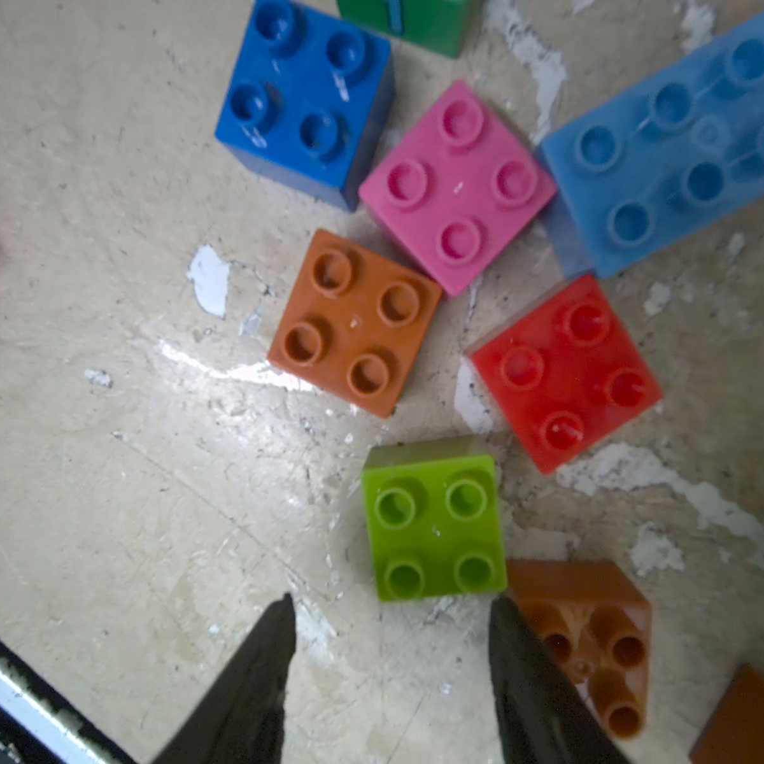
Question: From the tips of the fingers, how far forward along the approach axis is the green brick near (426, 484)?
Answer: about 0.7 inches

Question: Is the gripper more to the left than the pink brick near (461, 186) is?
Answer: yes

Question: Teleop question: on the wrist feed, do I drive up or down to aim at the orange-brown brick near (359, 314)?
Answer: up

Question: How far is the pink brick near (461, 186) displaced vertically from the end effector's aim, in the end effector frame?
Answer: up by 3.2 inches

Question: Could you tell me the side and height adjustment to line the gripper up with the green brick near (426, 484)?
Answer: right by 0.3 inches; up by 0.9 inches

Question: How far ahead of the fingertips is the pink brick near (461, 186), measured along the gripper's pointing direction?
Answer: about 1.5 inches

